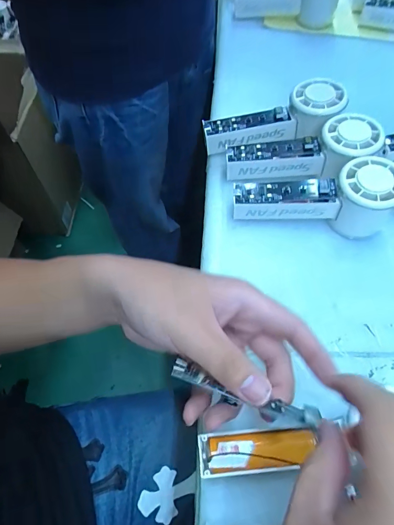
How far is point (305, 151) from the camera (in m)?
0.332
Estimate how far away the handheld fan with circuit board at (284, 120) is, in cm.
37.0
